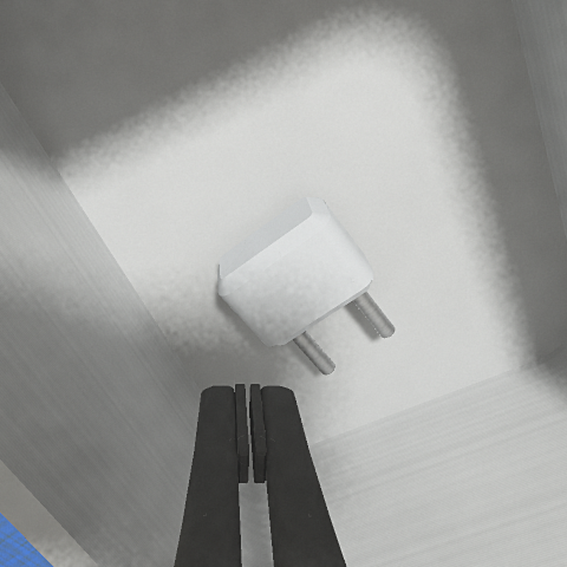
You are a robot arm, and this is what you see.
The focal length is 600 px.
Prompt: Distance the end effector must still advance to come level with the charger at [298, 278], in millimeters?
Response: Roughly 26 mm ahead of the tips.

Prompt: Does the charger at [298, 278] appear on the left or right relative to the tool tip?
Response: Going by the photo, right.

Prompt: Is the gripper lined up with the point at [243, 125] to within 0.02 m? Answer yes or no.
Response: No

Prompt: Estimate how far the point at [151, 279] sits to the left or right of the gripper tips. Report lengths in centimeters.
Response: Maybe 2.4 cm to the left.

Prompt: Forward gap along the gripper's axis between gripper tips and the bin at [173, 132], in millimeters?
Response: 43 mm forward.

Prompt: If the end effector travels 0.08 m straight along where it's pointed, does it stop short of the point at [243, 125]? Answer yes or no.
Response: No

